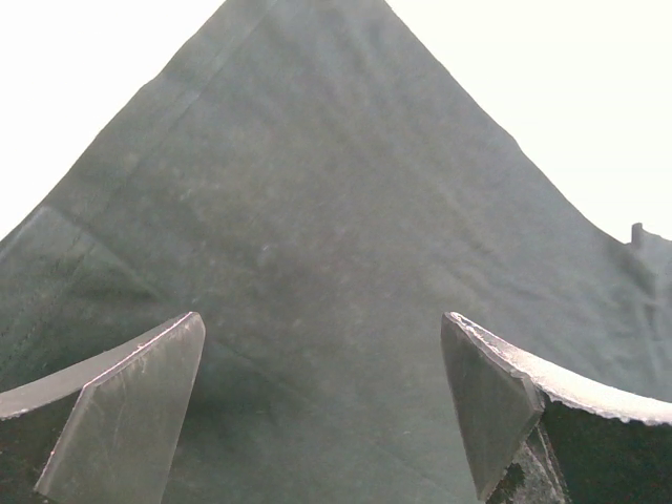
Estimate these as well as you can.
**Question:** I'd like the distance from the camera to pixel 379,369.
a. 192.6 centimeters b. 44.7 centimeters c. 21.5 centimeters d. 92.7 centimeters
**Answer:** c

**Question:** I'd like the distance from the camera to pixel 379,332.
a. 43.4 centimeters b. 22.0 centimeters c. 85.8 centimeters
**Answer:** b

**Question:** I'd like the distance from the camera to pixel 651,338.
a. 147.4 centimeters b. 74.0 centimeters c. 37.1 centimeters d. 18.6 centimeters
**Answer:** c

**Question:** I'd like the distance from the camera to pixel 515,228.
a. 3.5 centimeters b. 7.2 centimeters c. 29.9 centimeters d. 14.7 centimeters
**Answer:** c

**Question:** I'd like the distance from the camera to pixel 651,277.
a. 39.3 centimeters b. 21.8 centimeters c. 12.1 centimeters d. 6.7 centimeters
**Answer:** a

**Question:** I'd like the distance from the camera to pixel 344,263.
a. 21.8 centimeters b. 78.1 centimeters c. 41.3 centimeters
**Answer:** a

